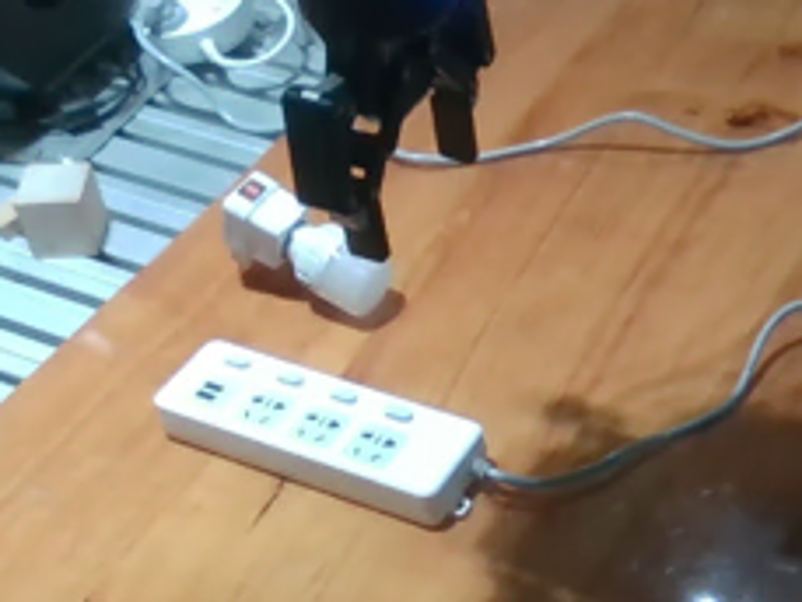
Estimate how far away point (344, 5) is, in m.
0.721
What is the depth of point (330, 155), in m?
0.742
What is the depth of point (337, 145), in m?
0.741
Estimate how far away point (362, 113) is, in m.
0.774
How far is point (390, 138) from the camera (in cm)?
77.2
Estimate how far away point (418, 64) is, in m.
0.784
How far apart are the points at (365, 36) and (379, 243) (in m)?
0.109
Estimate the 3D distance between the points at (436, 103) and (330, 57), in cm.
10.9
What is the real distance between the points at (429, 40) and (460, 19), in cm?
5.2
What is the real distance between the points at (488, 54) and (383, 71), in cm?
9.8
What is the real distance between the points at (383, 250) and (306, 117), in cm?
9.1
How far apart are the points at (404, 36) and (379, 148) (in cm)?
5.7
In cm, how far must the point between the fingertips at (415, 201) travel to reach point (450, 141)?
4.3
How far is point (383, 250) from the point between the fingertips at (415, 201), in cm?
4.9
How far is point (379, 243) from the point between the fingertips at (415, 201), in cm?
5.1
